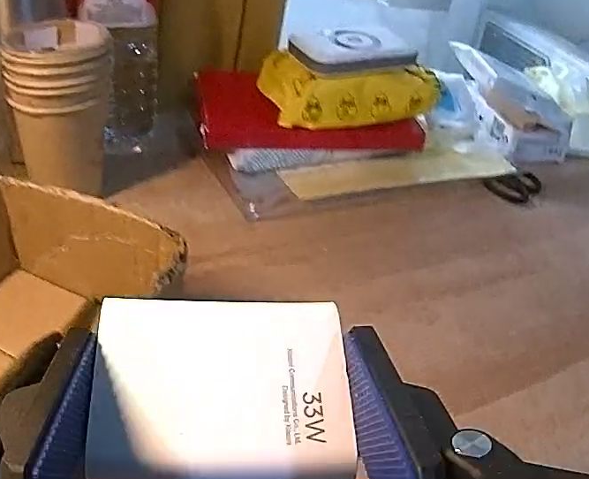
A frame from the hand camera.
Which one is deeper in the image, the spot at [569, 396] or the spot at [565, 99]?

The spot at [565, 99].

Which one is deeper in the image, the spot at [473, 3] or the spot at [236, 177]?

The spot at [473, 3].

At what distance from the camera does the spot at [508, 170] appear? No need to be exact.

46 cm.

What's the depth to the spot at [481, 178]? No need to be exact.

45 cm.

